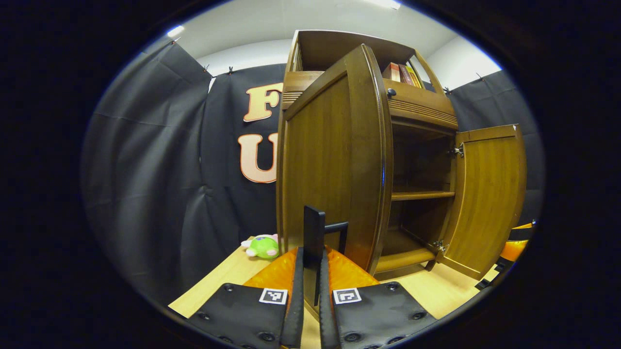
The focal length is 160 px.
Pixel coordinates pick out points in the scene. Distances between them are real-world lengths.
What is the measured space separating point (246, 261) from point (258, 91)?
1.116 metres

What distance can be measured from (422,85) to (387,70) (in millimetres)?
191

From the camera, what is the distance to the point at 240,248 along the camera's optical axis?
62.9 centimetres

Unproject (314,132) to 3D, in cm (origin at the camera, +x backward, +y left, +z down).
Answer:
(-24.5, -0.8, -8.4)

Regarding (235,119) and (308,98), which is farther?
(235,119)

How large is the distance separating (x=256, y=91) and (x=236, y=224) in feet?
3.444

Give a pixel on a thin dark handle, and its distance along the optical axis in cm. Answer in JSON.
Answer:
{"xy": [315, 232], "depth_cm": 11.7}

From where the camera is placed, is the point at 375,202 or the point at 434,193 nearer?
the point at 375,202

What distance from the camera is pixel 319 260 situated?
107mm

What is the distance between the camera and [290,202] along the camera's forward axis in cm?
33.4

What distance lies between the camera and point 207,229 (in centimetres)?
75.8

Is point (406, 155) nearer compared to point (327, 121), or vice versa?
point (327, 121)

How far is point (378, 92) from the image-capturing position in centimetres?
11.6

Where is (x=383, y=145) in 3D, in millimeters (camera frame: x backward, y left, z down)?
(-120, -63, -30)

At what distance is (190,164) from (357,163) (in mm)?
953

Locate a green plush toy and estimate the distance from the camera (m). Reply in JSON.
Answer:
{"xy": [262, 245], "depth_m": 0.550}

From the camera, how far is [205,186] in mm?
833

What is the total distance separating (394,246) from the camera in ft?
1.706

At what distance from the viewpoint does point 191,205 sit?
2.263 ft
